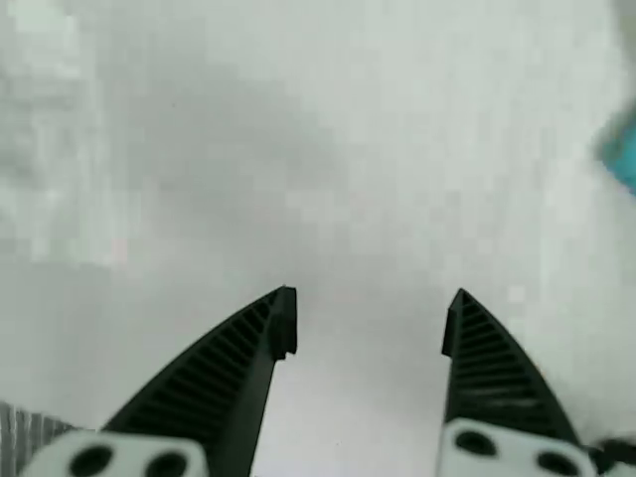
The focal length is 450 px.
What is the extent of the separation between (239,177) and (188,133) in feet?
0.094

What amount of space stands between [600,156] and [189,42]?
0.541ft

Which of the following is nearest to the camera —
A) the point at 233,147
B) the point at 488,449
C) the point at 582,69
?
the point at 488,449

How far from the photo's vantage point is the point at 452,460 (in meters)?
0.070

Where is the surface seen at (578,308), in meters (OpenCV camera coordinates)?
(0.104, 0.028, 0.181)

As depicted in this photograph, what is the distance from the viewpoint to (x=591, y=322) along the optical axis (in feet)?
0.594

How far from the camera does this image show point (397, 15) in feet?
0.547

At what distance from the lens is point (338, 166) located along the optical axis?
18.5 cm

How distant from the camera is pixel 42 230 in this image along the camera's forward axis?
0.218 m

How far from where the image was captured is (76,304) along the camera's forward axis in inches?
8.92

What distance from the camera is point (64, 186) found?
208 millimetres

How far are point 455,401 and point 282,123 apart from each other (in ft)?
0.432

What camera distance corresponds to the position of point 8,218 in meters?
0.220

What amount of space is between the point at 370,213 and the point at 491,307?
0.210 feet

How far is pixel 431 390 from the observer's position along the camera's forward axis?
202 mm

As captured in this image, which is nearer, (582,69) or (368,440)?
(582,69)

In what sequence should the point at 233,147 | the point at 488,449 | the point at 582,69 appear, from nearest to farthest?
the point at 488,449, the point at 582,69, the point at 233,147

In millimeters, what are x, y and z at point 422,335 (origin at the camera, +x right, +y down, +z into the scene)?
(46, 42, 196)

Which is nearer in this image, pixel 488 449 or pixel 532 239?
pixel 488 449

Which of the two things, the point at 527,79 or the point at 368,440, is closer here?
the point at 527,79

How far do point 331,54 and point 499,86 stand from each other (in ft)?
0.210

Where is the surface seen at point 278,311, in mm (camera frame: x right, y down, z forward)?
(-10, 19, 116)

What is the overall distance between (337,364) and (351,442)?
42 mm
